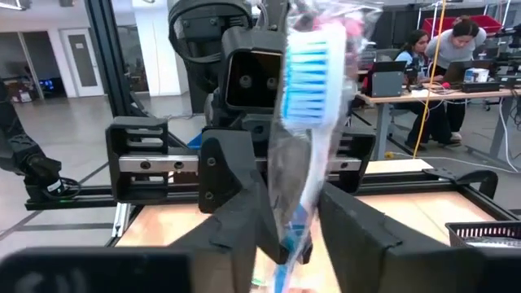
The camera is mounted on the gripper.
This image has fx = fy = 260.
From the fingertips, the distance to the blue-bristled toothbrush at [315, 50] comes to 56 mm.
